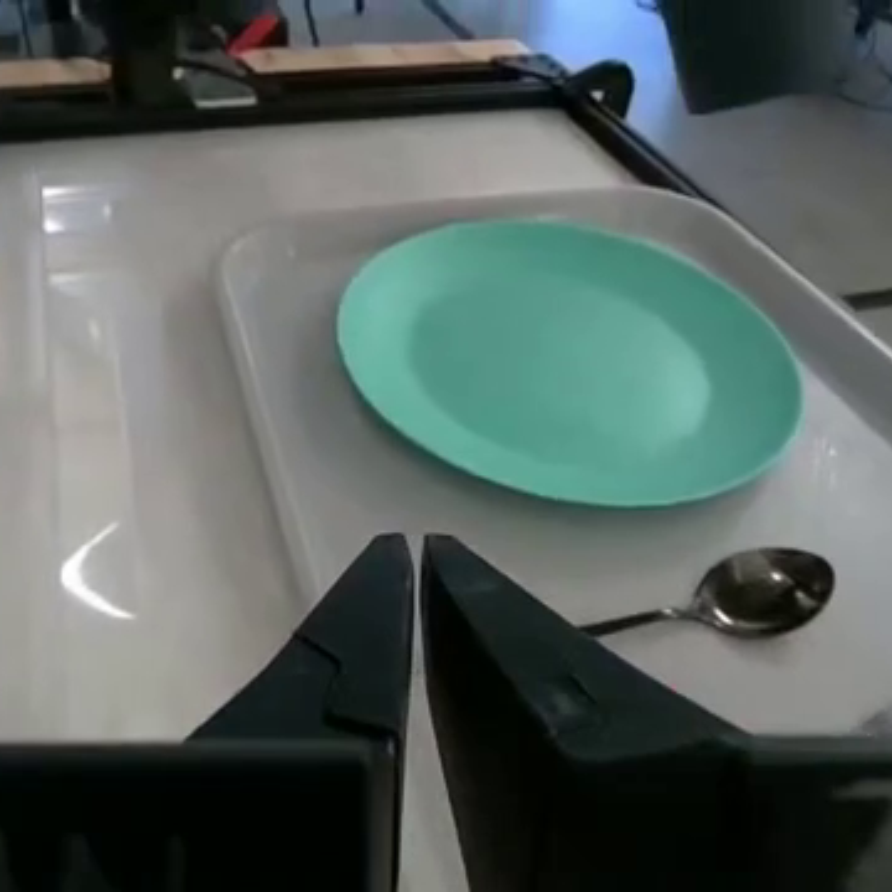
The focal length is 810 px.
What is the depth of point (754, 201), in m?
2.347
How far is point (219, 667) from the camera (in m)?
0.305
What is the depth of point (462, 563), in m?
0.094
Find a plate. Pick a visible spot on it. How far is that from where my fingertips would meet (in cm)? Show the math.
Where the fingertips would meet: pixel (429, 581), depth: about 10.9 cm
Plate: pixel (548, 348), depth: about 45.1 cm
Ahead = object depth - fingertip depth = 45.1 - 10.9 = 34.2 cm
Right of the fingertips: about 10.0 cm
Down from the fingertips: about -7.2 cm
Total distance = sqrt(ahead^2 + right^2 + down^2) = sqrt(34.2^2 + 10.0^2 + (-7.2)^2) = 36.4 cm
